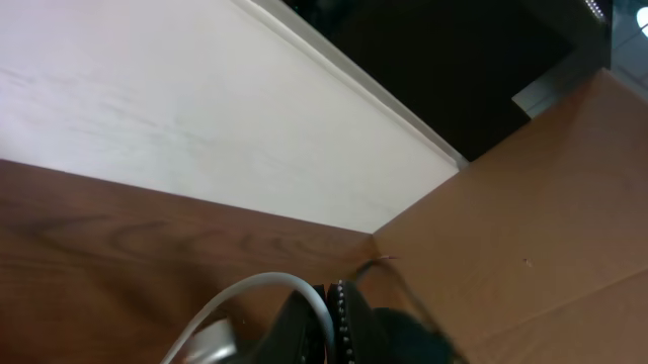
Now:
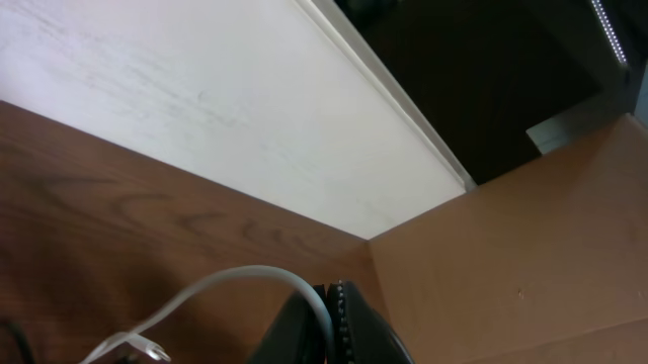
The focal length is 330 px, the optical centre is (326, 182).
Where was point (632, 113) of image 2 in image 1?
[608, 67]
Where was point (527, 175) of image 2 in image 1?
[515, 145]
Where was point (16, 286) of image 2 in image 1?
[25, 332]
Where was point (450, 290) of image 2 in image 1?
[458, 270]
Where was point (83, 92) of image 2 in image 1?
[63, 135]
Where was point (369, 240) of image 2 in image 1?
[372, 233]
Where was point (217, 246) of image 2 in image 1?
[219, 263]
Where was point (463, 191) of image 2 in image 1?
[456, 171]
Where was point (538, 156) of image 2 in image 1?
[526, 121]
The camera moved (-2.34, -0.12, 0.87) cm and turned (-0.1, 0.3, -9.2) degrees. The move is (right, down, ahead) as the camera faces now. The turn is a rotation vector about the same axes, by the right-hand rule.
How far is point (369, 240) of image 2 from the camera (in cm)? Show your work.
Same point in image 1: (372, 233)
Lens distortion: small
With the camera's turn undone = (372, 233) rotated by (0.1, -0.3, 9.2) degrees = (362, 239)
Shift in x = 362 - 369 = -7 px, too small to triangulate
Depth ≈ 111.5 cm
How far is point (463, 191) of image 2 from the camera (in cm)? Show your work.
Same point in image 1: (456, 171)
Lens distortion: small
With the camera's turn undone = (456, 171) rotated by (0.1, -0.3, 9.2) degrees = (454, 191)
Shift in x = 454 - 463 = -9 px, too small to triangulate
Depth ≈ 96.6 cm
